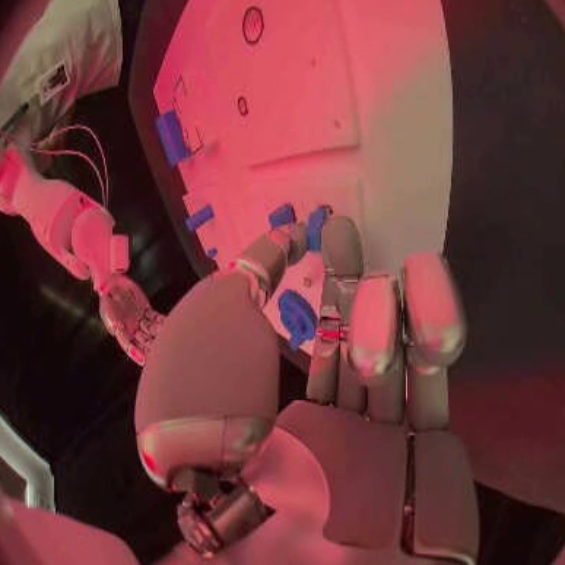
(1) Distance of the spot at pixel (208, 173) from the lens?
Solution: 237 millimeters, roughly.
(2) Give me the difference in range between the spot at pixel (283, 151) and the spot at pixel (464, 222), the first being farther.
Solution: Around 54 millimeters deeper.
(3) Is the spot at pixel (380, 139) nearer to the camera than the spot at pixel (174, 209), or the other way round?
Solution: It's the spot at pixel (380, 139).
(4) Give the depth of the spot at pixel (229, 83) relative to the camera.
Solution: Its depth is about 132 millimeters.
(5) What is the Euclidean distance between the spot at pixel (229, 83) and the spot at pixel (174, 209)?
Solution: Just about 407 millimeters.
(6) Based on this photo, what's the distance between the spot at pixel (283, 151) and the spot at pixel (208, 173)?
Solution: Approximately 148 millimeters.
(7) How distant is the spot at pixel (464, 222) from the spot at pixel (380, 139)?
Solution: Around 61 millimeters.
